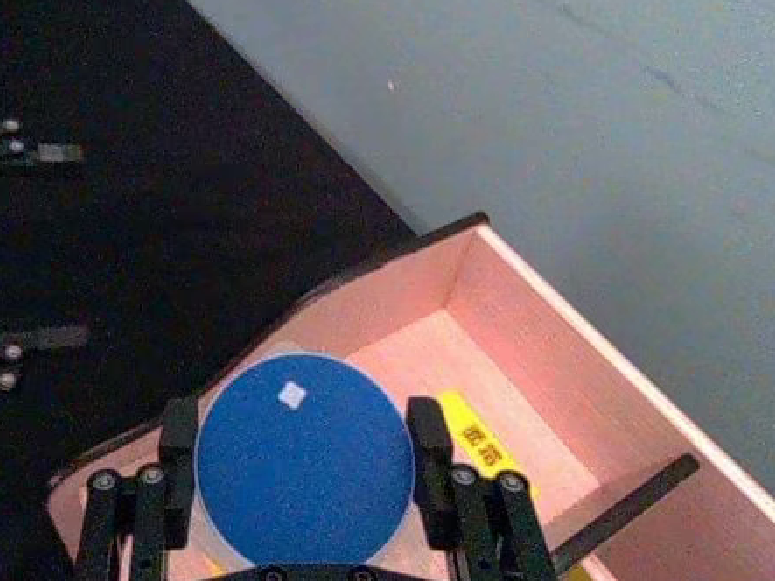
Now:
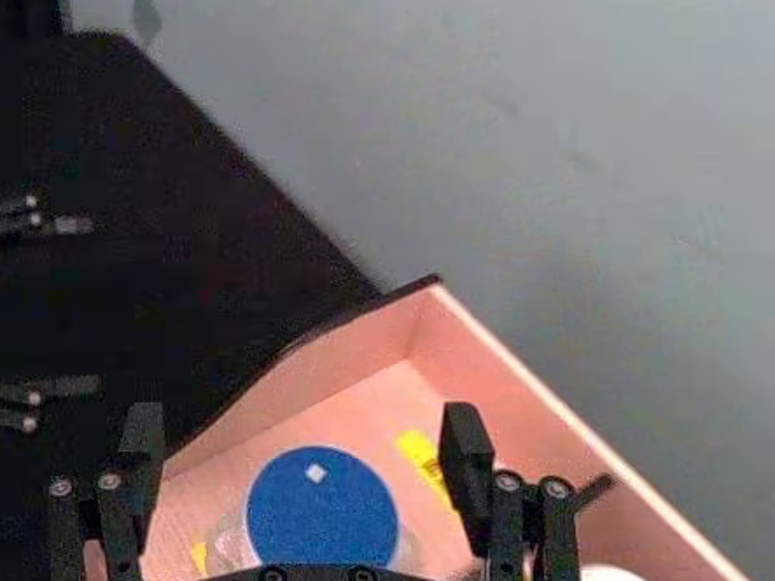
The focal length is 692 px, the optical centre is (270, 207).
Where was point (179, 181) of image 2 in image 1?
[190, 108]
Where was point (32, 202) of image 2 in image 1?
[13, 126]
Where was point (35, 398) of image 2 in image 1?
[14, 351]
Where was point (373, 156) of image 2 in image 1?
[407, 79]
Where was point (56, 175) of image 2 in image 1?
[56, 101]
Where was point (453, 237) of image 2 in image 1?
[498, 171]
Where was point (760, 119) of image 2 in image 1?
out of view
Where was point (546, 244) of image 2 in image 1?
[611, 179]
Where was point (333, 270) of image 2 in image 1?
[358, 208]
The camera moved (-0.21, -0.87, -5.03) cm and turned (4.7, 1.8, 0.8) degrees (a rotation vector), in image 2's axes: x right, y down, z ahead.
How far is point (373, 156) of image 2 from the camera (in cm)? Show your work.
In image 1: (407, 79)
Lens distortion: small
Corrected for the turn = (407, 79) rotated by (-4.7, -1.8, -0.8) degrees = (382, 136)
Shift in y = 136 - 156 = -20 px
Pixels from centre = 136 - 207 = -71 px
Depth = (focal length * move down - pixels from centre * move ahead) / shift = (692 * (-0.87) - (-71) * (-5.03)) / (-20) = (-602.04 - 357.13) / (-20) = -959.17 / (-20) = 48.0 cm
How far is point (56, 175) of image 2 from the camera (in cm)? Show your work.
In image 1: (56, 101)
Lens distortion: small
Corrected for the turn = (56, 101) rotated by (-4.7, -1.8, -0.8) degrees = (33, 161)
Shift in x = 33 - 56 = -23 px
Pixels from centre = 33 - 270 = -237 px
Depth = (focal length * move right - pixels from centre * move ahead) / shift = (692 * (-0.21) - (-237) * (-5.03)) / (-23) = (-145.32 - 1192.11) / (-23) = -1337.43 / (-23) = 58.1 cm
